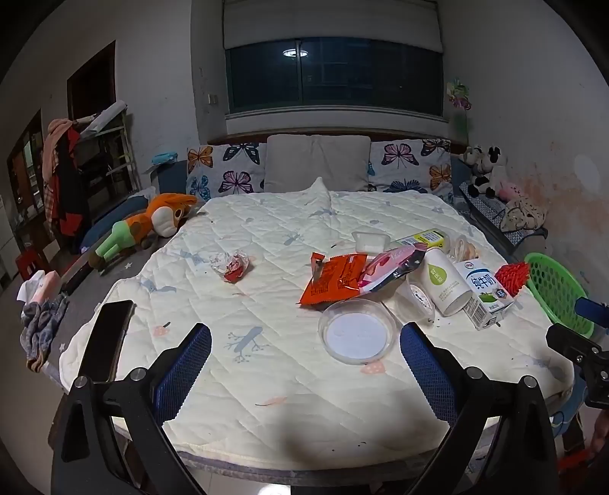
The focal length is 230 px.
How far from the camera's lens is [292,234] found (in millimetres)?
496

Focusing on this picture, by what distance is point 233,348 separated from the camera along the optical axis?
0.268 m

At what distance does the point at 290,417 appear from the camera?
196 millimetres

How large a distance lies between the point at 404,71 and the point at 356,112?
716mm

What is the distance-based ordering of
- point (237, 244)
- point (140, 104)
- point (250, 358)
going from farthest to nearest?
point (140, 104)
point (237, 244)
point (250, 358)

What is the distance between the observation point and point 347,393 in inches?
8.46

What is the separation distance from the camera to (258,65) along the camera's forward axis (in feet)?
5.298

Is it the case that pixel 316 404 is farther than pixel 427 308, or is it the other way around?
pixel 427 308

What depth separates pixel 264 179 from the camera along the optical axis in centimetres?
129.7

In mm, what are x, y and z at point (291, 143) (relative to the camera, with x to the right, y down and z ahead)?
(-70, -654, 1220)

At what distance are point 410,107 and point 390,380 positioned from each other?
2346 mm

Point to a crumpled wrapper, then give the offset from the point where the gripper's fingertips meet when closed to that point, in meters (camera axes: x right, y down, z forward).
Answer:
[230, 265], offset (-0.114, -0.025, 0.227)

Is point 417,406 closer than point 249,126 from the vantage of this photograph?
Yes

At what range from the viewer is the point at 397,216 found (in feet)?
1.791

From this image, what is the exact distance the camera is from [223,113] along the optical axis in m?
1.741

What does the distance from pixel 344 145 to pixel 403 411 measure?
4.155 feet

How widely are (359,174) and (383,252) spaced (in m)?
1.029

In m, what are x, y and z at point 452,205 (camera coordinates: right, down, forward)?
(0.933, -0.335, 1.228)
